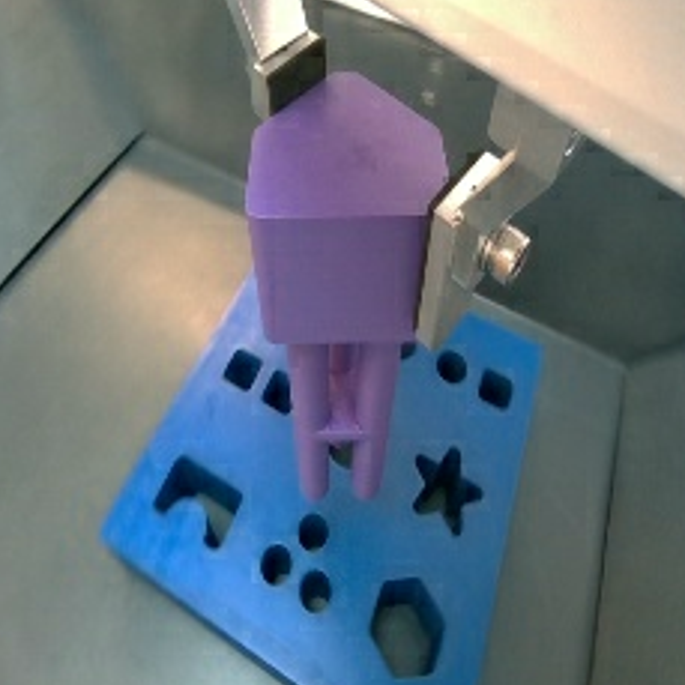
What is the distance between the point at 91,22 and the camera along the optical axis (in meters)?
0.47

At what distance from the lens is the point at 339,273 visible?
5.19 inches

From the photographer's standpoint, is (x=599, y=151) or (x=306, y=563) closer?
(x=306, y=563)

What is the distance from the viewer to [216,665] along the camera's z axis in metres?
0.29

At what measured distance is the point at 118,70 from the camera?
494 millimetres

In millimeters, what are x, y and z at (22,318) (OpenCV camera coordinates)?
(-287, -16, 413)

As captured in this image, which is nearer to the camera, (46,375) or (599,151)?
(599,151)

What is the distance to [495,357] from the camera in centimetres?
34.5

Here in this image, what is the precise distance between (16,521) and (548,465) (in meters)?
0.40

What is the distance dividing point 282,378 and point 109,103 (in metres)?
0.34

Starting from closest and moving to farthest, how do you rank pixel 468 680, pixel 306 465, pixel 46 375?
pixel 306 465 → pixel 468 680 → pixel 46 375

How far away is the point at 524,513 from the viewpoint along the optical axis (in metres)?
0.35

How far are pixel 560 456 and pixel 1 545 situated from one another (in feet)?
1.37

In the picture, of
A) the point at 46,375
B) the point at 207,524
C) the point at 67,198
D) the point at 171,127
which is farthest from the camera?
the point at 171,127

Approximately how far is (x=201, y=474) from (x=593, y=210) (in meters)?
0.32

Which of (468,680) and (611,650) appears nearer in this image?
(468,680)

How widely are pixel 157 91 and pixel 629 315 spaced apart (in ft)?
1.58

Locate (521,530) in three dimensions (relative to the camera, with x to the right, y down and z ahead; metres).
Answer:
(0.131, 0.103, 0.340)

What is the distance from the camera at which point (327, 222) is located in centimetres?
12.2

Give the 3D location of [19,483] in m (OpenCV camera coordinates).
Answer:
(-0.243, 0.079, 0.345)

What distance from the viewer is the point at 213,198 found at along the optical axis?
488 millimetres

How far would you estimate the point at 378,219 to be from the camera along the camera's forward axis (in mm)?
122

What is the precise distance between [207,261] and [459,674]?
1.104 ft
